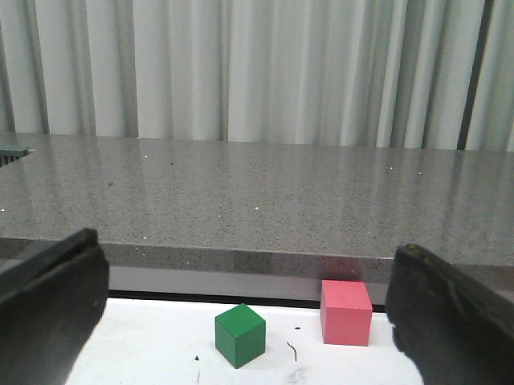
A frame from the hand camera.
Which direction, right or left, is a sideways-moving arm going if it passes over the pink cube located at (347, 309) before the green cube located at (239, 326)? left
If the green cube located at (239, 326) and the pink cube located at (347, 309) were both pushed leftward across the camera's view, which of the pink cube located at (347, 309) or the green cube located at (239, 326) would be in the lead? the green cube
